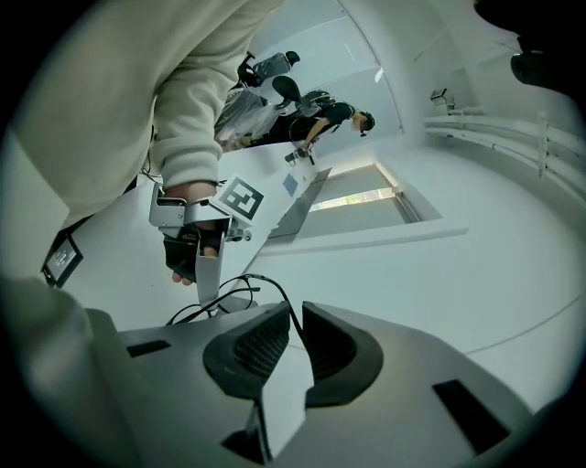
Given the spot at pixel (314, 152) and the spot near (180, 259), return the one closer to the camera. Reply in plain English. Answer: The spot near (180, 259) is the nearer one.
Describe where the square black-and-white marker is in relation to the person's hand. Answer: The marker is next to the hand, attached to the device held there.
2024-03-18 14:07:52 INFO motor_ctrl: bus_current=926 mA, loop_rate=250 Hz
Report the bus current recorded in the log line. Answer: 926 mA
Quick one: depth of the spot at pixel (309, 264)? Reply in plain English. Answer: 689 mm.
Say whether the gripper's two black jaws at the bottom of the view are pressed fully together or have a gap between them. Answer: The two black jaws have a gap between them.
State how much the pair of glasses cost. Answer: Can't tell from the photo.
